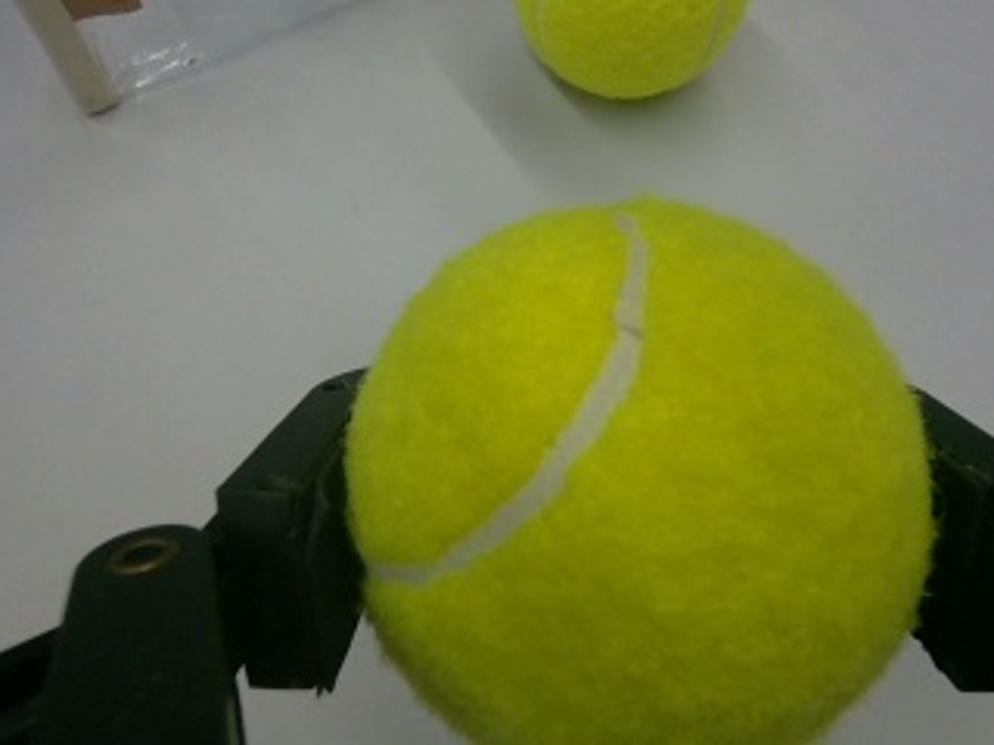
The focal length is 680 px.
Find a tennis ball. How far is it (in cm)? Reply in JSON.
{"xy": [635, 445], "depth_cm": 5.5}
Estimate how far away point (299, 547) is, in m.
0.067
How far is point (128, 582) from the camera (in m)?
0.060
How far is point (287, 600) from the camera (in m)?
0.068
